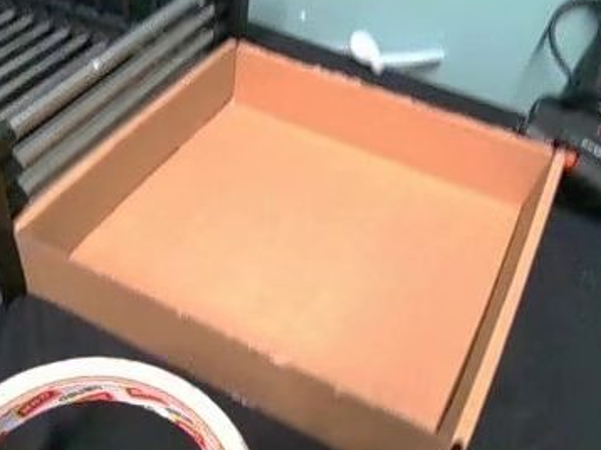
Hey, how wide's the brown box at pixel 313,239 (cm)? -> 20.3 centimetres.
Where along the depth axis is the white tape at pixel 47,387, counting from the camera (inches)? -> 7.3 inches.
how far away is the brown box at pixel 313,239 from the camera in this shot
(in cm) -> 34.1 centimetres.
